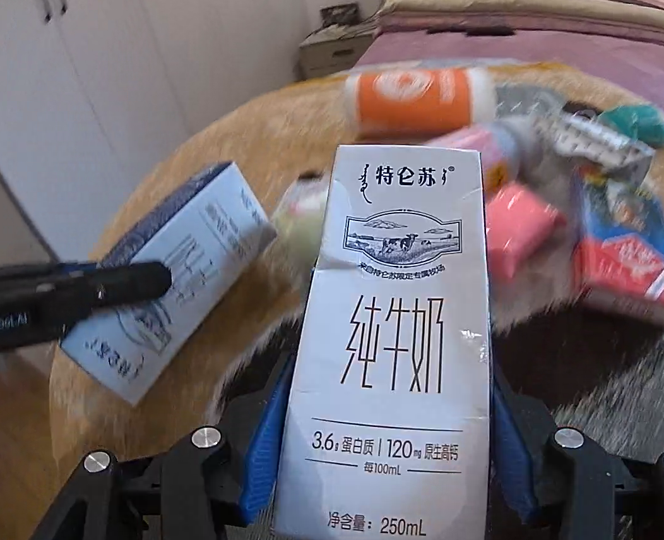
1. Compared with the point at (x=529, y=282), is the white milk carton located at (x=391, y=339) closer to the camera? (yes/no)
yes
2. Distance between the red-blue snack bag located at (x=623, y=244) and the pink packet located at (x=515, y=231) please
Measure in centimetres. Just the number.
5.7
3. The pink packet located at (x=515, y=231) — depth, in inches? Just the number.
7.1
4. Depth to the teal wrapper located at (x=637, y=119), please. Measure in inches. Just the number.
8.2
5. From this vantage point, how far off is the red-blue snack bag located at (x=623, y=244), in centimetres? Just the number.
14.8
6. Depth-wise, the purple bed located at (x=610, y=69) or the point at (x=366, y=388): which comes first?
point at (x=366, y=388)
